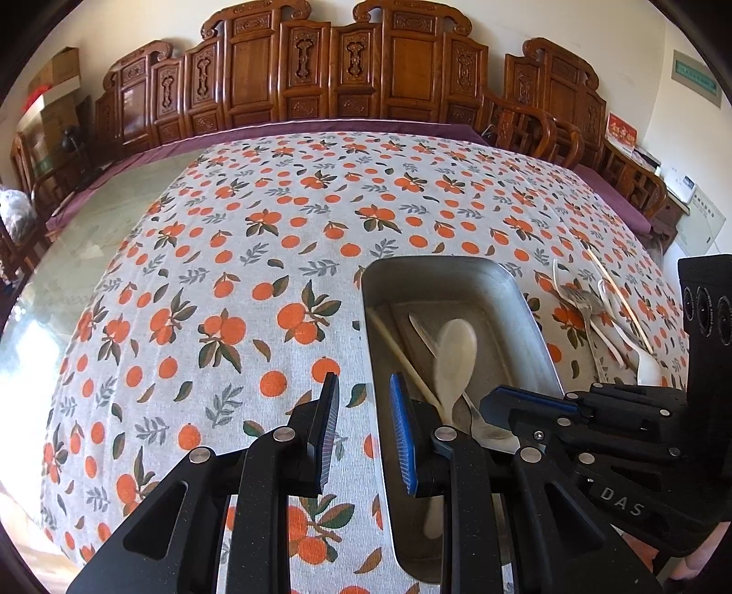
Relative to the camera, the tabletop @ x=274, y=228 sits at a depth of 30.9 cm.
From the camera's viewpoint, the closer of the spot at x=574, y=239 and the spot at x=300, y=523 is the spot at x=300, y=523.
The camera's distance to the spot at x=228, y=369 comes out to 20.1 cm.
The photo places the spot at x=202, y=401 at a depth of 18.2 cm.
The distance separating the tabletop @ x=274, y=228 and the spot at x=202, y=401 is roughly 21.1 cm.
